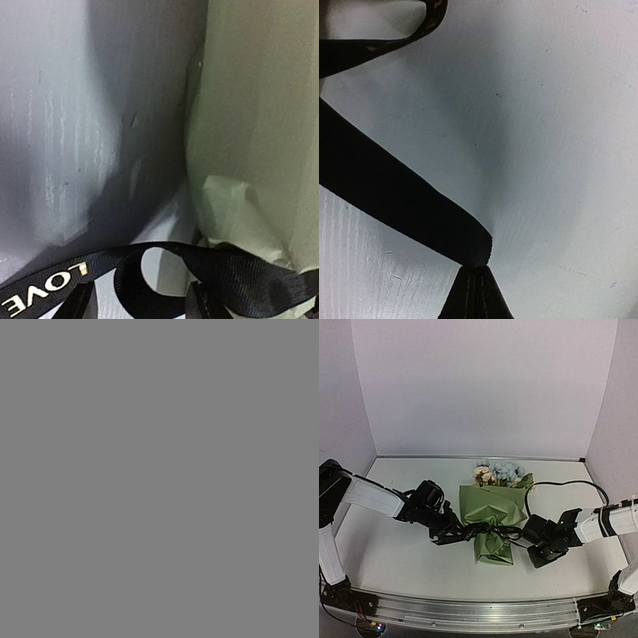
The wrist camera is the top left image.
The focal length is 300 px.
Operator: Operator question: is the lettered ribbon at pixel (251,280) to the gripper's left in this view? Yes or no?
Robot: no
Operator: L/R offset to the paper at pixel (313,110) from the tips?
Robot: right by 36 millimetres
